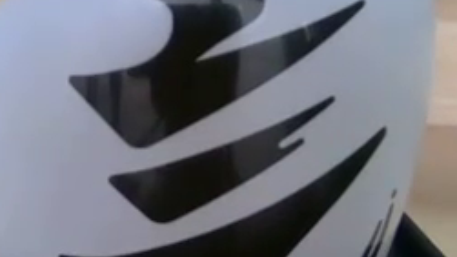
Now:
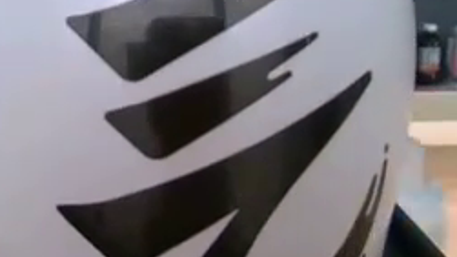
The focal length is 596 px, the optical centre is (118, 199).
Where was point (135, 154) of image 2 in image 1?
moved
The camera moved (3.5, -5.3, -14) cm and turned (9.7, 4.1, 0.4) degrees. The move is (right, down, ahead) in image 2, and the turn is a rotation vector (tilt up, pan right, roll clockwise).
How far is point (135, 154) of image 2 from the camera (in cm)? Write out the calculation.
Same point in image 1: it moved, so can't triangulate
Estimated depth ≈ 6.8 cm
